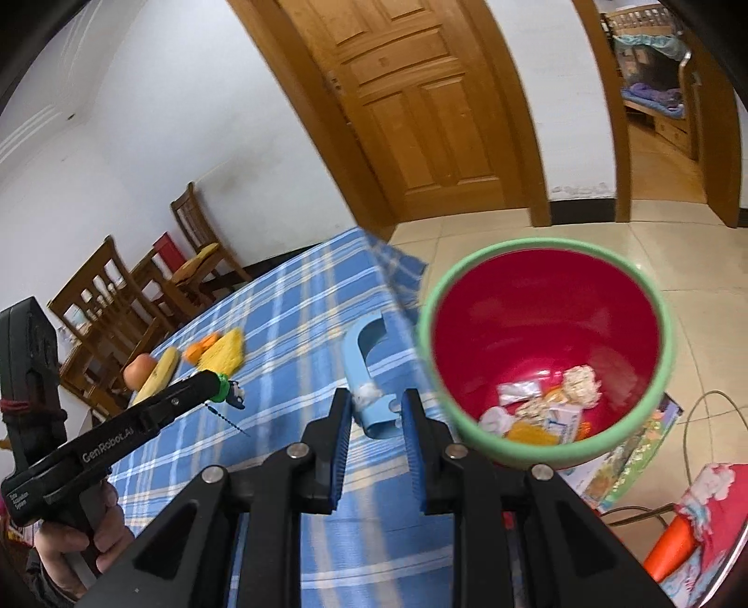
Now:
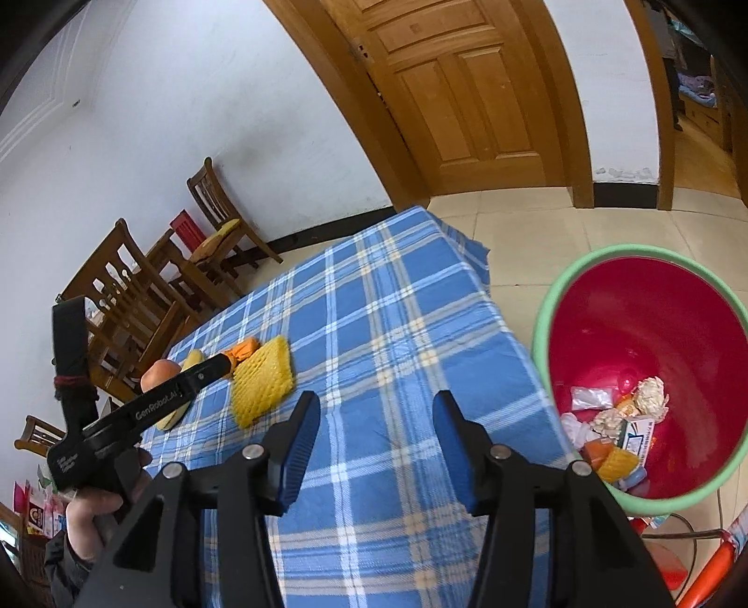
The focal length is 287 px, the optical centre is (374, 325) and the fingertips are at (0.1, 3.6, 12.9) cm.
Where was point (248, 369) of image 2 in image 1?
[211, 354]
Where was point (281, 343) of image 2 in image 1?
[237, 333]
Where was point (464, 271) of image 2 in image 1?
[374, 272]
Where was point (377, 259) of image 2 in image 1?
[316, 269]
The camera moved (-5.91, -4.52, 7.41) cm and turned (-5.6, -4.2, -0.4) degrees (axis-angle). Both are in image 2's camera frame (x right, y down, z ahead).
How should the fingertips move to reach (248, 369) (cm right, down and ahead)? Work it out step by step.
Same point in image 1: (211, 354)
Lens distortion: large, but it has little effect on this depth
With the camera's turn undone = (211, 354) rotated by (5.6, 4.2, 0.4) degrees = (238, 324)
Parallax in y = 324 - 369 = -45 px
Pixels from centre = 324 - 325 = -1 px
Depth = (focal length * move down - pixels from centre * move ahead) / parallax = (287 * (-4.52) - (-1) * 7.41) / (-45) = (-1297.24 - (-7.41)) / (-45) = -1289.83 / (-45) = 28.7 cm
Right of the camera ~ -13.6 cm
Down from the camera ~ 4.8 cm
From the fingertips = (right, down, depth) - fingertips = (-13.6, 4.8, 28.7) - (0.1, 3.6, 12.9) = (-13.7, 1.2, 15.8) cm
If I closed now, would that point be between the fingertips? no
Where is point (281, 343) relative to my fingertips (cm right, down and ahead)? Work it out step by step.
Same point in image 1: (237, 333)
Lens distortion: small
With the camera's turn undone = (237, 333) rotated by (5.6, 4.2, 0.4) degrees = (262, 304)
Parallax in y = 304 - 343 = -39 px
Pixels from centre = 304 - 325 = -21 px
Depth = (focal length * move down - pixels from centre * move ahead) / parallax = (287 * (-4.52) - (-21) * 7.41) / (-39) = (-1297.24 - (-155.61)) / (-39) = -1141.63 / (-39) = 29.3 cm
Right of the camera ~ -9.9 cm
Down from the camera ~ 1.9 cm
From the fingertips = (right, down, depth) - fingertips = (-9.9, 1.9, 29.3) - (0.1, 3.6, 12.9) = (-10.0, -1.7, 16.4) cm
If I closed now, would that point be between the fingertips? no
